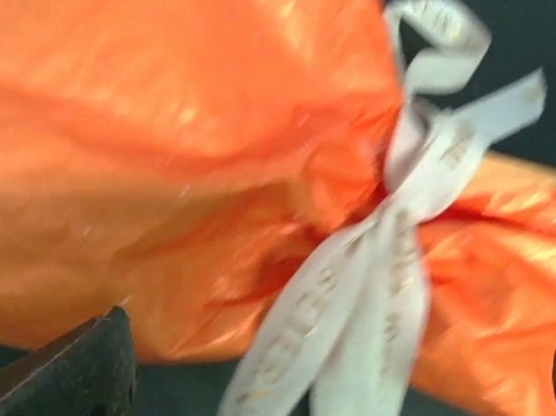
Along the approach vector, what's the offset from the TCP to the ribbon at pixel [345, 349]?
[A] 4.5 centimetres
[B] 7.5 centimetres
B
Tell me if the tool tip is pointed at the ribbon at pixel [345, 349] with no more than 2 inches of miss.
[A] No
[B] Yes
A
